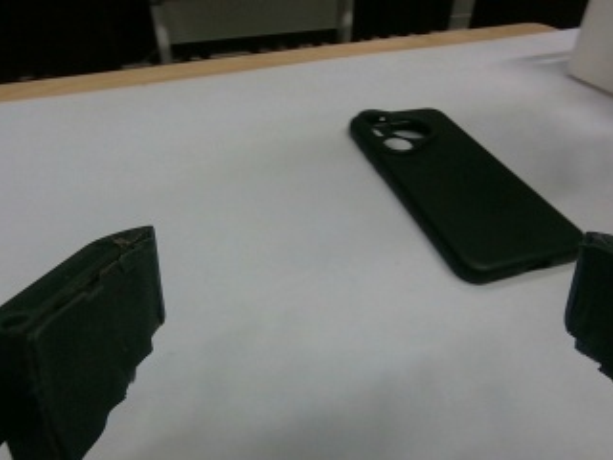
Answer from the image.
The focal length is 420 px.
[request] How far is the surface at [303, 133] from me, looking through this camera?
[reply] 11.9 inches
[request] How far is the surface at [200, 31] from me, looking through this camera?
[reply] 62.7 inches
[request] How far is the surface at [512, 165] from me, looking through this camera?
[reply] 10.8 inches
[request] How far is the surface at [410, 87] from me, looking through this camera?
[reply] 14.6 inches
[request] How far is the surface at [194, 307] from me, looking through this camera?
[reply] 7.2 inches
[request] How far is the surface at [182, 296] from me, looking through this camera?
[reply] 7.4 inches
